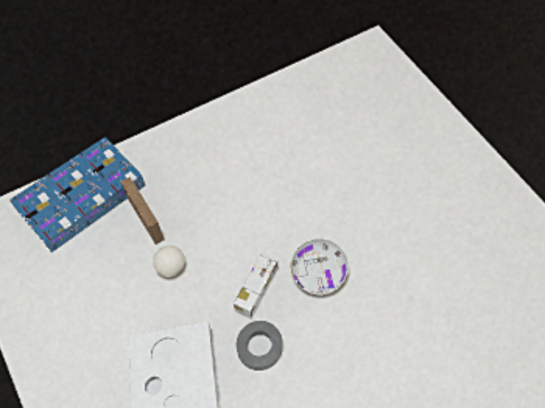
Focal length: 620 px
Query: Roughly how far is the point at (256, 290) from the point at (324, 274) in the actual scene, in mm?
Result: Approx. 104mm
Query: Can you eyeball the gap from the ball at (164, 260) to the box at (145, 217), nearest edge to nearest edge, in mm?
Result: Approx. 21mm
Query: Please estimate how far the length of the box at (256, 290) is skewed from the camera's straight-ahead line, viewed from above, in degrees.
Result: Approx. 29 deg
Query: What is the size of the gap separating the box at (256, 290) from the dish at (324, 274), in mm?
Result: Approx. 18mm
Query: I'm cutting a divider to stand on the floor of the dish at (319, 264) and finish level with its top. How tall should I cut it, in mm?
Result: Approx. 22mm
